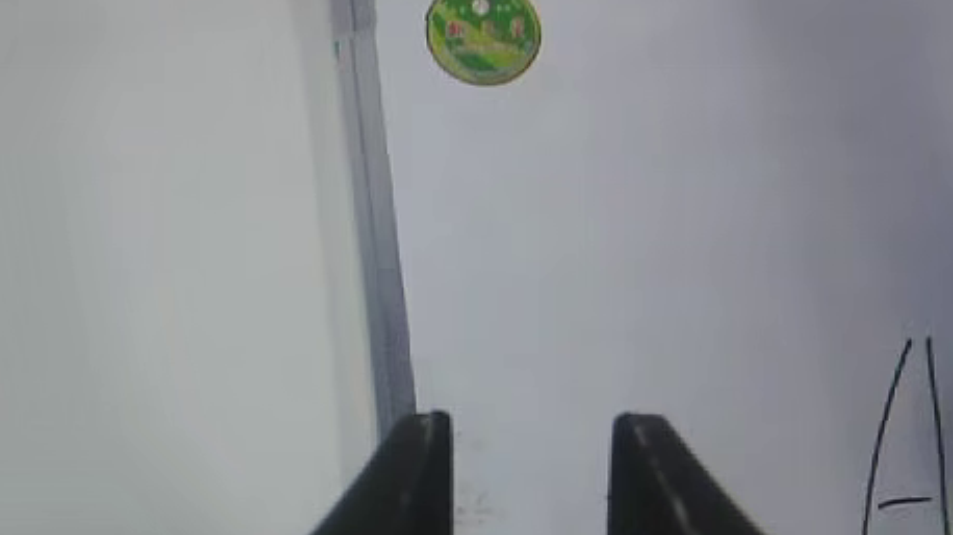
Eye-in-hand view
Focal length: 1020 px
[INFO] the board at (764, 182) left or right of hand: Right.
[INFO] forward reach from the gripper tips to the board at (764, 182): 355 millimetres.
